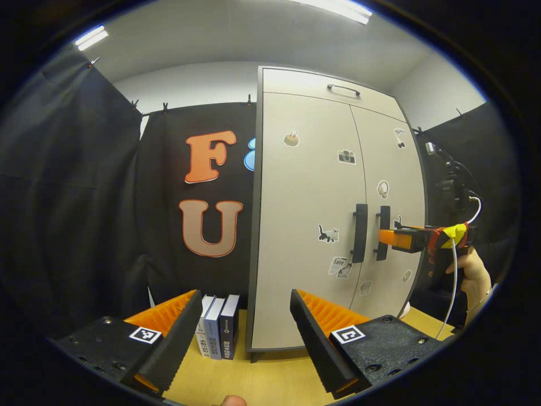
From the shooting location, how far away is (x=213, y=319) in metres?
0.375

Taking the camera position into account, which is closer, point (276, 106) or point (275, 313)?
point (275, 313)

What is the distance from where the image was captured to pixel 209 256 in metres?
0.877

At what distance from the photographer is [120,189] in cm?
69.4

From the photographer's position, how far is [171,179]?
875 mm

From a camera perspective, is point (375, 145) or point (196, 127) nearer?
point (375, 145)

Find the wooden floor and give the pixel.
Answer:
[226, 383]

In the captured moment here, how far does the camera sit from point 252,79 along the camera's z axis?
1.182 meters

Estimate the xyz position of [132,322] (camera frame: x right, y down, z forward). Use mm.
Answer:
(-79, 82, 60)

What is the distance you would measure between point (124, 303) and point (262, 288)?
863mm

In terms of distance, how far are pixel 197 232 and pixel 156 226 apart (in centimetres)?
24.4

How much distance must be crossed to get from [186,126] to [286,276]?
1.038 m

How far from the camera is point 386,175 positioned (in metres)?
0.417

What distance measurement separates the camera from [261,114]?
407 mm

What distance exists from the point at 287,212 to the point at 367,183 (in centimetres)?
22.5

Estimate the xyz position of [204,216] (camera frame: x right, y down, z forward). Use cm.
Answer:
(-33.8, 7.7, 87.6)

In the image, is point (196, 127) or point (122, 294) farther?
point (196, 127)

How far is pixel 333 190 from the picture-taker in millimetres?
403
